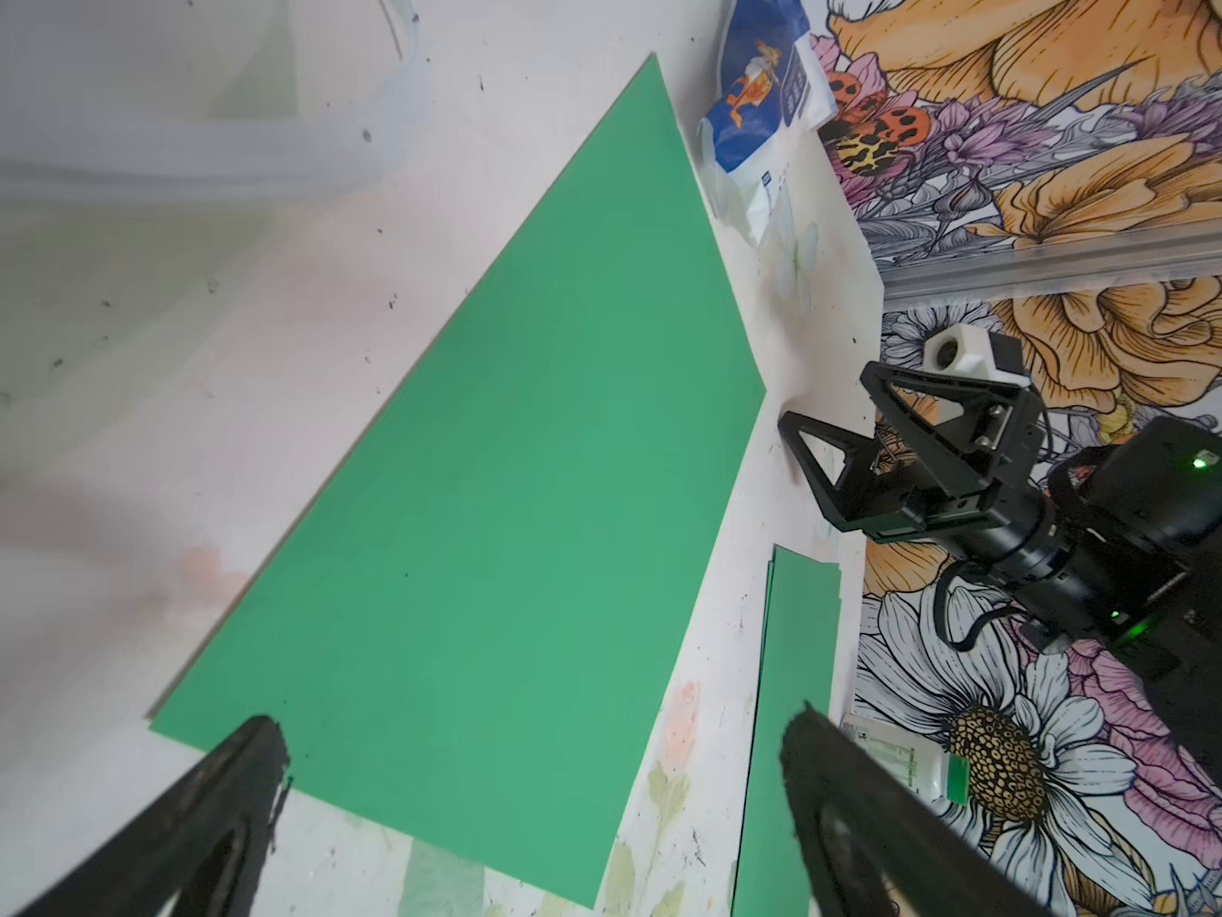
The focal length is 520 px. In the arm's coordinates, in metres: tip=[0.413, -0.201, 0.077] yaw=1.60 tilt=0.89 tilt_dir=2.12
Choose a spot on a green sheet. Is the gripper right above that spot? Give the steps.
Green sheet: pixel (456, 629)
Going straight down, the gripper lands at: (359, 638)
Offset right in the picture ≈ 0.033 m
Offset up in the picture ≈ -0.008 m
Picture right, in the arm's axes = (cos(yaw), sin(yaw)) = (cos(1.60), sin(1.60)) = (-0.029, 1.000)
Picture up, in the arm's axes = (-sin(yaw), cos(yaw)) = (-1.000, -0.029)
Move = offset right · picture right + offset up · picture up = 0.033 · (-0.029, 1.000) + (-0.008) · (-1.000, -0.029) = (0.007, 0.033) m
Target = tip + move = (0.413, -0.201) + (0.007, 0.033) = (0.420, -0.168) m
Length of the move = √(0.007² + 0.033²) = 0.034 m
Lined up (within 0.02 m)? 0.034 ≥ 0.02, so no
